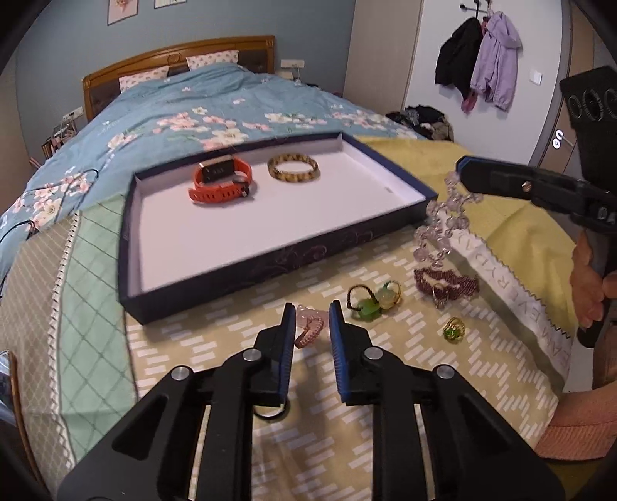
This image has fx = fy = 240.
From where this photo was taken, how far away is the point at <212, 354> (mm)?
127
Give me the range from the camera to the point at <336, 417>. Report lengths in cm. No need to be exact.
11
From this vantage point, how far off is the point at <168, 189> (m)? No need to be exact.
0.24
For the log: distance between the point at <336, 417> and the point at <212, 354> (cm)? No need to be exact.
8
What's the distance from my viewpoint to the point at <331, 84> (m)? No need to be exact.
2.18
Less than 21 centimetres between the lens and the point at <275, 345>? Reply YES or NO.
YES
